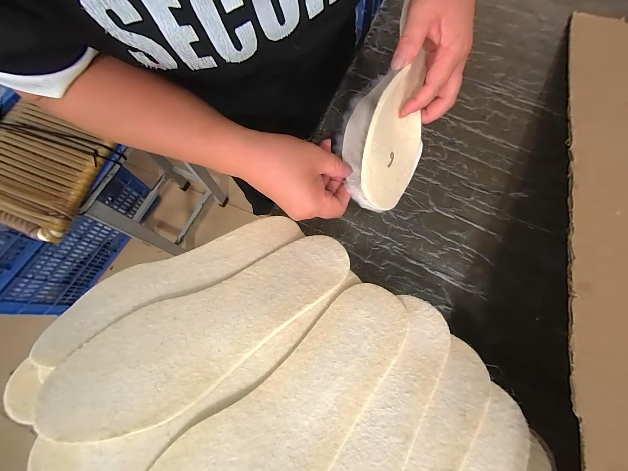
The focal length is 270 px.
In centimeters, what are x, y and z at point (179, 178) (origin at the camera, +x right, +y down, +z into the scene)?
(-57.2, -24.2, 113.9)

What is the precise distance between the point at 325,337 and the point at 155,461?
0.15m

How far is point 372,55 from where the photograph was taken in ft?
1.28

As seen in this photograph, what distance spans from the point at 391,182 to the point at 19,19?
311mm

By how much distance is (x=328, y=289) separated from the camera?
241 mm

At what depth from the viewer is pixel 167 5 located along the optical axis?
0.18 metres

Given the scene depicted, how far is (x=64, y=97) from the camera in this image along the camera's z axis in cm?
23.2

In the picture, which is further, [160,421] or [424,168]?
[424,168]

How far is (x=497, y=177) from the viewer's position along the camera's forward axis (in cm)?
34.2

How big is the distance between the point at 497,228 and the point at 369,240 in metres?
0.16

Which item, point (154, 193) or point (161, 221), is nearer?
point (154, 193)

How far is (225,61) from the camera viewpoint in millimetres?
229

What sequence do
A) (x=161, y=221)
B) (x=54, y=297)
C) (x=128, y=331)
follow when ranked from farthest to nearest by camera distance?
(x=161, y=221) → (x=54, y=297) → (x=128, y=331)

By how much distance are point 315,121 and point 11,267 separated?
94.9 centimetres

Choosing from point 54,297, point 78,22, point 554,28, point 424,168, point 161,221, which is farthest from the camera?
point 161,221

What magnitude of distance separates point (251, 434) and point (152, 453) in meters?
0.07

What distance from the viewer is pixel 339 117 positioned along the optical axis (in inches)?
14.06

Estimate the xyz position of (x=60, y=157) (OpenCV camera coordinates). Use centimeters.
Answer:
(-54.0, -16.6, 57.2)

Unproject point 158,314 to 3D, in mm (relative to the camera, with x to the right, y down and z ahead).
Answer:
(-139, 70, 240)

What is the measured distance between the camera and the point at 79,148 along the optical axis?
57.7cm

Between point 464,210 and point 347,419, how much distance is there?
26.4 cm

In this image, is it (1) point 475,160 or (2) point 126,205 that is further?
(2) point 126,205

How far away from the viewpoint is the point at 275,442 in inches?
7.55
